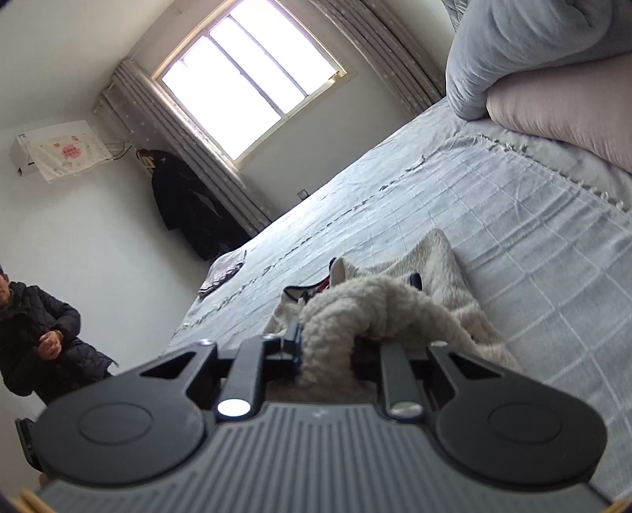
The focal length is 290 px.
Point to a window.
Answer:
(245, 79)

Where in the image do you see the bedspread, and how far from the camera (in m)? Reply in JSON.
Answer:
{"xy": [514, 221], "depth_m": 0.370}

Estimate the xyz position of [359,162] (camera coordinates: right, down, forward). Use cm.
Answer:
(20.0, -47.2, 141.7)

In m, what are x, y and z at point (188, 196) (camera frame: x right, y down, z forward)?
(-1.165, -0.528, 2.382)

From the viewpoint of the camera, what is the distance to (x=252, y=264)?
1287 mm

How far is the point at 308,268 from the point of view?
0.788 metres

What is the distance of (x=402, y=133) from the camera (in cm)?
128.3

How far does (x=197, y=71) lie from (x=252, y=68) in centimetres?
56.8

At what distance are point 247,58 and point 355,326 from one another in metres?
2.908

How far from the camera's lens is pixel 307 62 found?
7.316 ft

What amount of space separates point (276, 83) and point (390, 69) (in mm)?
1041

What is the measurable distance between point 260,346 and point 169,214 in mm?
2667

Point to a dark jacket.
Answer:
(36,336)

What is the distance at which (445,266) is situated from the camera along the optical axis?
1.155 ft

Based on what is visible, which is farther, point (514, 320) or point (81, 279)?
point (81, 279)

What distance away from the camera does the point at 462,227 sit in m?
0.458

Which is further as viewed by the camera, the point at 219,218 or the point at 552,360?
the point at 219,218

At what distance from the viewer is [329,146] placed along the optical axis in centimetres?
243.2

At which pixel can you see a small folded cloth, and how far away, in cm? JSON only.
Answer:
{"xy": [223, 272], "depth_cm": 147.7}

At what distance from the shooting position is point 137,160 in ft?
7.935

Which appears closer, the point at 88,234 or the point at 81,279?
the point at 81,279

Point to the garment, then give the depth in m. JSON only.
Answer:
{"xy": [304, 290], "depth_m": 0.628}
